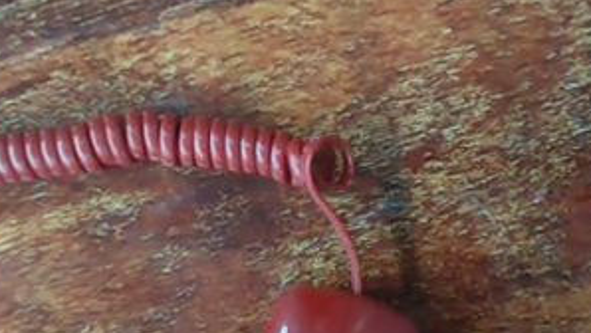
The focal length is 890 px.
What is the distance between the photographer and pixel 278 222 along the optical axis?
0.907 feet

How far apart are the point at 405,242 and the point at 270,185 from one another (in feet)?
0.148

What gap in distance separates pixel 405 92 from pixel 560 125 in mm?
47

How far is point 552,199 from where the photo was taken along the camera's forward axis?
0.267m

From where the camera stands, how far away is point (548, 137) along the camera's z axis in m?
0.267

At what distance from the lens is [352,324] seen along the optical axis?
0.663 feet

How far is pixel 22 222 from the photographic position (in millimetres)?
286

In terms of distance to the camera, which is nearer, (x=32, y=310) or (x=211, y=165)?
(x=211, y=165)

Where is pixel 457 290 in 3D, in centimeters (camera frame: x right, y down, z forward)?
(4.9, 3.8, 27.0)

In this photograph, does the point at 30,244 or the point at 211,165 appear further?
the point at 30,244

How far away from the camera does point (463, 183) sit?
0.886 feet

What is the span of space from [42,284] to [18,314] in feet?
0.042

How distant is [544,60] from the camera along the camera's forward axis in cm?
26.7

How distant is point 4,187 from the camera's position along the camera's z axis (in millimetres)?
287

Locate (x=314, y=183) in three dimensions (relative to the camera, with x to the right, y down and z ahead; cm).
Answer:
(0.5, 0.5, 25.9)

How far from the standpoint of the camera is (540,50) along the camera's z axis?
0.267 meters

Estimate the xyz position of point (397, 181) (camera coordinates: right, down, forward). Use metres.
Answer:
(0.031, 0.005, 0.272)

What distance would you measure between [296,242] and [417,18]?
7.7 centimetres

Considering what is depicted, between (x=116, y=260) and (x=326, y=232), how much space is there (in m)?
0.068

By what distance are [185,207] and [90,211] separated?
0.031 m
